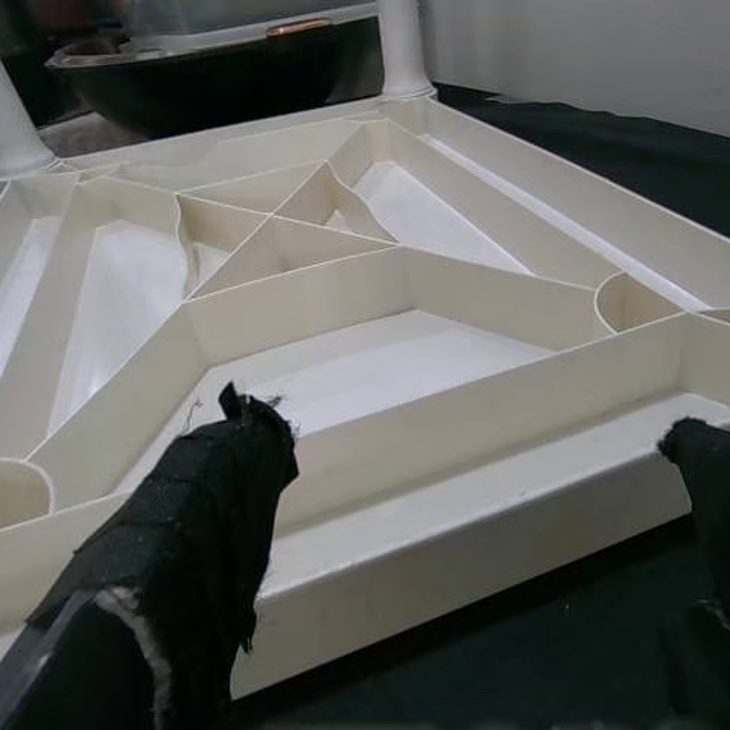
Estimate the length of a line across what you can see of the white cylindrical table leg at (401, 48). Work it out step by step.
Real size ≈ 3.3 cm
Edges: (383, 49), (422, 47)
Apparent size = √((422 − 383)² + (49 − 47)²) = 39 px
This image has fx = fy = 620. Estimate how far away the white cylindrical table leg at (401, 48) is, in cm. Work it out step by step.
Distance = focal length × real size ÷ apparent size = 620 × 3.3 ÷ 39 = 52.5 cm
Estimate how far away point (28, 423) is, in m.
0.213
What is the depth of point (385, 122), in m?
0.475
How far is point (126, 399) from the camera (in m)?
0.203
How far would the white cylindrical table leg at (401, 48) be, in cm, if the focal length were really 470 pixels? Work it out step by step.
Distance = focal length × real size ÷ apparent size = 470 × 3.3 ÷ 39 = 39.8 cm
